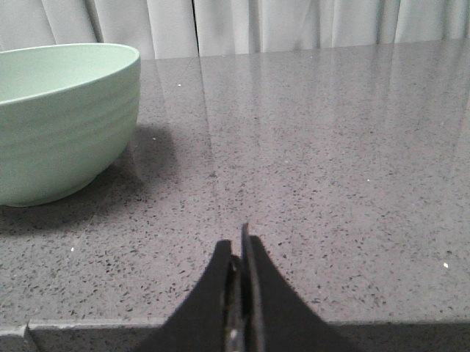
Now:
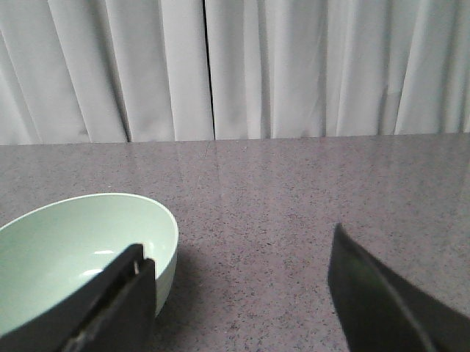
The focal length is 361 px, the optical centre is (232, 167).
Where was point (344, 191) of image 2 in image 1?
[340, 81]
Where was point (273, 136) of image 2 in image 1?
[263, 50]
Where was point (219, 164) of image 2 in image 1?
[202, 71]
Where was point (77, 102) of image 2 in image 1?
[45, 14]
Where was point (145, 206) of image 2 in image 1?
[105, 53]
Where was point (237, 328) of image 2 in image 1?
[217, 177]
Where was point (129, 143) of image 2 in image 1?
hidden
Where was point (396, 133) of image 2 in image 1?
[396, 41]
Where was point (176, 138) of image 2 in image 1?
[156, 56]
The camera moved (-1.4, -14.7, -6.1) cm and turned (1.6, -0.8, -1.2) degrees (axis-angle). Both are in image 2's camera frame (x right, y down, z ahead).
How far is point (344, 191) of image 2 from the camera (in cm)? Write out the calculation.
In image 1: (340, 81)
Lens distortion: small
With the camera's turn undone = (340, 81) rotated by (-1.6, 0.8, 1.2) degrees = (347, 94)
Parallax in y = 94 - 191 = -97 px
Pixels from centre = 94 - 167 = -73 px
Depth = (focal length × move down - pixels from centre × move ahead) / parallax = (361 × (-14.7) - (-73) × (-6.1)) / (-97) = (-5306.7 - 445.3) / (-97) = -5752 / (-97) = 59.3 cm
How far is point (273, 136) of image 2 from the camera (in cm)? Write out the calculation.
In image 1: (263, 50)
Lens distortion: small
With the camera's turn undone = (263, 50) rotated by (-1.6, 0.8, 1.2) degrees = (270, 62)
Parallax in y = 62 - 136 = -74 px
Pixels from centre = 62 - 167 = -105 px
Depth = (focal length × move down - pixels from centre × move ahead) / parallax = (361 × (-14.7) - (-105) × (-6.1)) / (-74) = (-5306.7 - 640.5) / (-74) = -5947.2 / (-74) = 80.4 cm
